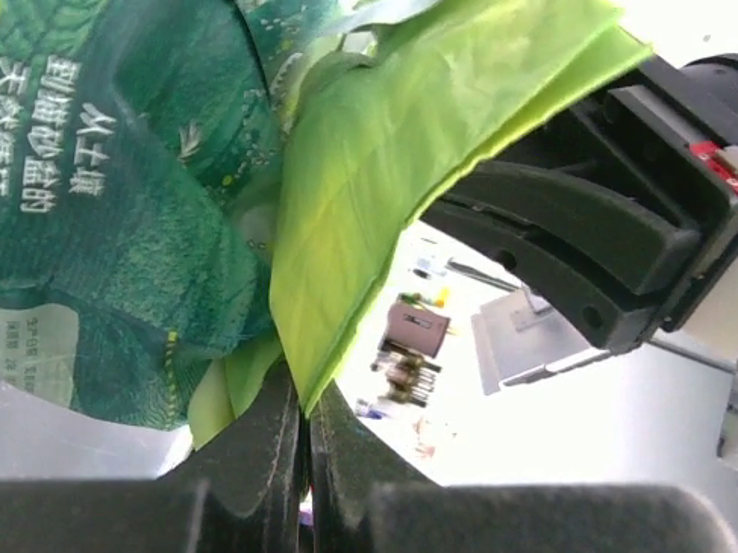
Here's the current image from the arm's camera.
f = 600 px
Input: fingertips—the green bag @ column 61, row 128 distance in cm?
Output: 8.0
